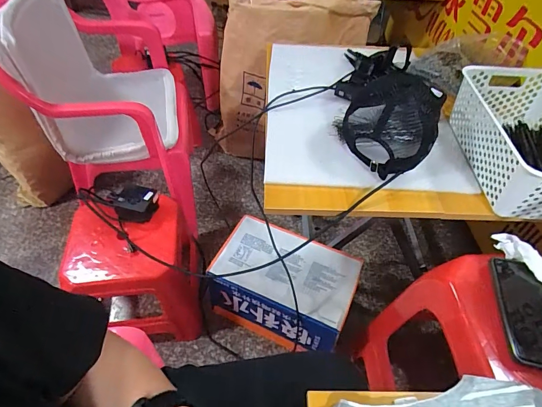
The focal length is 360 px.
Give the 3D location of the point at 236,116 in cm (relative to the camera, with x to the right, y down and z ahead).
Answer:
(-12.5, -31.7, 132.4)

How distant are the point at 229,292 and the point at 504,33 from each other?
3.099 feet

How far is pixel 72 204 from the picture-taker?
1168 mm

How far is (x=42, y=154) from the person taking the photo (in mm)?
1014

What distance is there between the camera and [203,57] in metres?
1.352

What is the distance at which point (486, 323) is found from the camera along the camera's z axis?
540 mm

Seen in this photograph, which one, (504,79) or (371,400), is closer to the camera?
(371,400)

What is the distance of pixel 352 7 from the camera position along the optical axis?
109.6 centimetres

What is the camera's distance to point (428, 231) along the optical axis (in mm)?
1235

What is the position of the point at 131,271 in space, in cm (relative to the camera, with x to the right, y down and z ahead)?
(-29.6, 14.4, 76.2)

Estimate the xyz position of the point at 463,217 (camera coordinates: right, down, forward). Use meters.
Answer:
(0.324, 0.024, 0.619)

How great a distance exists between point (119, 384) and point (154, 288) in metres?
0.484

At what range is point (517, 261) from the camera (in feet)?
1.900

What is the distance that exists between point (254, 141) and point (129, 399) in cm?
110.1

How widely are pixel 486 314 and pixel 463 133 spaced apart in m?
0.352

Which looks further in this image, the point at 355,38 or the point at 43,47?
the point at 355,38

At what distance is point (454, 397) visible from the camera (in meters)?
0.377

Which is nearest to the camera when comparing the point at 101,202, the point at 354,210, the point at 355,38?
the point at 354,210

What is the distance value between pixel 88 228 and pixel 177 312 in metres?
0.283

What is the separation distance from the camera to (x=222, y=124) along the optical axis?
1.437 m

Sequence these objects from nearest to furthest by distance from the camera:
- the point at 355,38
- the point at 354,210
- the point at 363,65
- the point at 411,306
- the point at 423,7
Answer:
the point at 354,210, the point at 411,306, the point at 363,65, the point at 355,38, the point at 423,7

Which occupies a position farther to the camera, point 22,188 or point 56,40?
point 22,188

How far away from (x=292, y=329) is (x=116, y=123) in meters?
0.684
